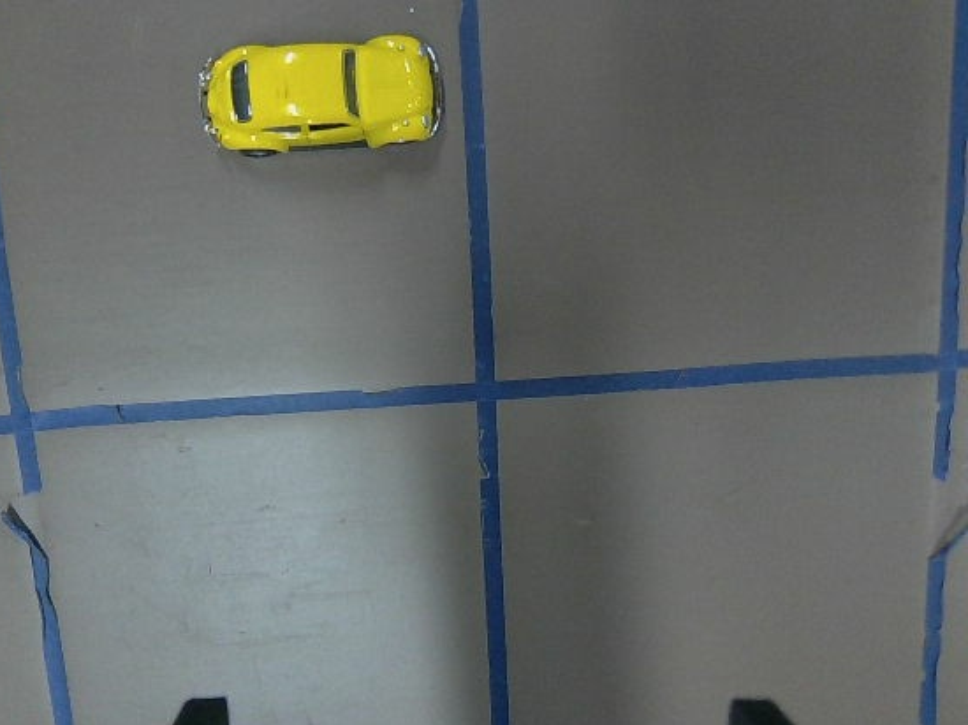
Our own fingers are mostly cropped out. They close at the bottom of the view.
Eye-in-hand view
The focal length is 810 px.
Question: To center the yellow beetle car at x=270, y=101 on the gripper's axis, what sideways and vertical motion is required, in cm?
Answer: left: 7.7 cm, up: 18.4 cm

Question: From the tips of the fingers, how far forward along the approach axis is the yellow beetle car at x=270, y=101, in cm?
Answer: 23.6 cm

